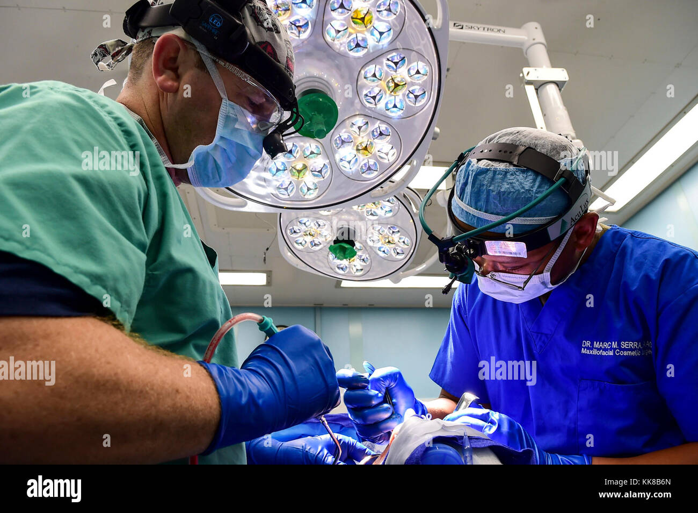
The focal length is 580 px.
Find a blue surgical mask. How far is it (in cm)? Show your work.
Position in the image: (225, 143)
Edges: (202, 47), (223, 186)
Apparent size = √((223 - 202)² + (186 - 47)²) = 141 px
Physical size ≈ 16.8 cm
Distance from the camera = focal length · physical size / apparent size = 580 · 16.8 / 141 = 69.1 cm
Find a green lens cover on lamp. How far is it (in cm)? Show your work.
Position in the image: (317, 114)
Edges: (314, 90), (319, 138)
Apparent size = √((319 - 314)² + (138 - 90)²) = 48 px
Physical size ≈ 7.6 cm
Distance from the camera = focal length · physical size / apparent size = 580 · 7.6 / 48 = 91.8 cm
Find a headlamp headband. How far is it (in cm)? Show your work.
Position in the image: (534, 239)
Edges: (439, 249), (587, 161)
Apparent size = √((587 - 439)² + (249 - 161)²) = 172 px
Physical size ≈ 24.4 cm
Distance from the camera = focal length · physical size / apparent size = 580 · 24.4 / 172 = 82.3 cm
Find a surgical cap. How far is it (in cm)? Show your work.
Position in the image: (514, 182)
Edges: (453, 212), (581, 150)
Apparent size = √((581 - 453)² + (212 - 150)²) = 142 px
Physical size ≈ 20.0 cm
Distance from the camera = focal length · physical size / apparent size = 580 · 20.0 / 142 = 81.7 cm
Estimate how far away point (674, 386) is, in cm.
74.0
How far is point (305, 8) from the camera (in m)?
0.815
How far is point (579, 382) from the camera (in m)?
0.824
